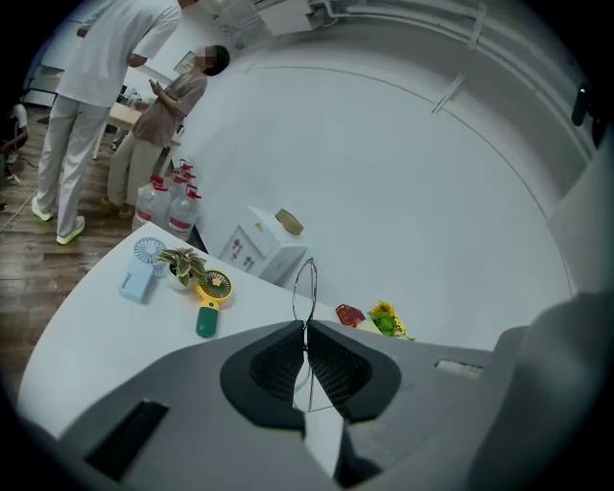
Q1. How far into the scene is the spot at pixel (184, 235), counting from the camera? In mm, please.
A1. 1183 mm

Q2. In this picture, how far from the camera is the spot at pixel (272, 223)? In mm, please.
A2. 691 mm

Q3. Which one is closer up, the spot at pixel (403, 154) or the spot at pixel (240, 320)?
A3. the spot at pixel (240, 320)

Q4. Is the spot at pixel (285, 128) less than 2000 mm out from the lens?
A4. yes

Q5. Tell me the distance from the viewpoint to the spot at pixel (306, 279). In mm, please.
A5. 873 mm

